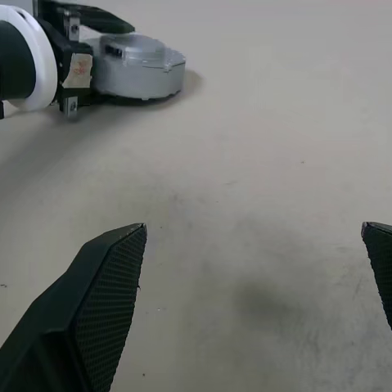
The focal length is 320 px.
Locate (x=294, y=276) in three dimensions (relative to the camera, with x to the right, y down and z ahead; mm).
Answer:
(47, 38, 148)

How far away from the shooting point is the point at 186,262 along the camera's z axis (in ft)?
0.535

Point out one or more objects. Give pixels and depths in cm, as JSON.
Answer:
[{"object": "flat grey lid", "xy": [141, 56], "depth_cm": 25.3}, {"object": "low round grey motor housing", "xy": [149, 81], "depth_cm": 26.4}]

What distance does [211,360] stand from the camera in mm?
127

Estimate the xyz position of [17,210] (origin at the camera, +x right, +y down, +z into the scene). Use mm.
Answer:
(-114, 9, 212)

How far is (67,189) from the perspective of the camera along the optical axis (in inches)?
8.60

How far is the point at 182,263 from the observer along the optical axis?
163mm

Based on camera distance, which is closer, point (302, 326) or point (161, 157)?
point (302, 326)

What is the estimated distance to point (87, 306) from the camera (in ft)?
0.210

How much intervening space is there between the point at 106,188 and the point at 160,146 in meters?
0.051

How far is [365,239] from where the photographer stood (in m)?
0.099

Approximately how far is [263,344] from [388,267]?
0.066 m

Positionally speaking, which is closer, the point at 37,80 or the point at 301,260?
the point at 301,260

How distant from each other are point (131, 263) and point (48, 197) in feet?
0.489

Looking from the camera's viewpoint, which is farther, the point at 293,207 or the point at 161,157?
the point at 161,157

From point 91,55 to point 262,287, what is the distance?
21.3 centimetres

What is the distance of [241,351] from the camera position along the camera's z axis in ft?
0.423

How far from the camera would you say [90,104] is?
29.5cm
